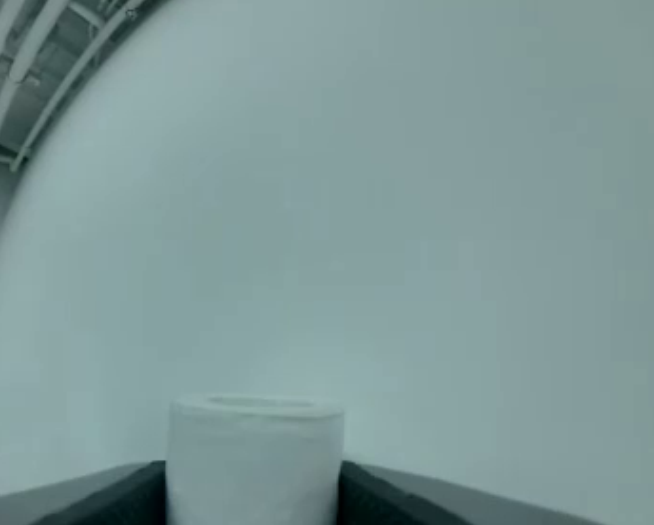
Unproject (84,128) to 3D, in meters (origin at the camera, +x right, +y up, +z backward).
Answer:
(-0.639, 0.420, -0.615)

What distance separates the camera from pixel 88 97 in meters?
0.791

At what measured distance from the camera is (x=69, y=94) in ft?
3.801

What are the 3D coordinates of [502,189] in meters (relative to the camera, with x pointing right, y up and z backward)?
(0.089, 0.039, -0.144)

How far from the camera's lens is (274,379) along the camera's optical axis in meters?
0.147

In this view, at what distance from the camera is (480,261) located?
135 mm

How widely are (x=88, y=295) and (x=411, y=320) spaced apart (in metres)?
0.353

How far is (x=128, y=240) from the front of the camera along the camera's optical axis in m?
0.266

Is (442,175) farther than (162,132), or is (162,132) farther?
(162,132)

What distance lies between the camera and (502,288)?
12.7 cm

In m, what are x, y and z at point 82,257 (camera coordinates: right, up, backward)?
(-0.334, 0.023, -0.313)

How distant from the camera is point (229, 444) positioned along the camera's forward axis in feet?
0.191

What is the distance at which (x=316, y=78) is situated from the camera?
23.4 cm

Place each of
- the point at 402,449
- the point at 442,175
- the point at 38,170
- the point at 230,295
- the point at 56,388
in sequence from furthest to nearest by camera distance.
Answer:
the point at 38,170, the point at 56,388, the point at 230,295, the point at 442,175, the point at 402,449

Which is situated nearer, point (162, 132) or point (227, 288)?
point (227, 288)

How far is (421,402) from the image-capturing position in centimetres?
11.9

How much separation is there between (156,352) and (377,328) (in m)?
0.168

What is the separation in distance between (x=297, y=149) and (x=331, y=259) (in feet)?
0.311

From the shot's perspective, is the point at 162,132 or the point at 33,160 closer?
the point at 162,132

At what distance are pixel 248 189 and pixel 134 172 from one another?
0.743 feet

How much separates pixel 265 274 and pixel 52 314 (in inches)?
16.01

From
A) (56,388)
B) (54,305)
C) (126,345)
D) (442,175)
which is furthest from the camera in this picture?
(54,305)
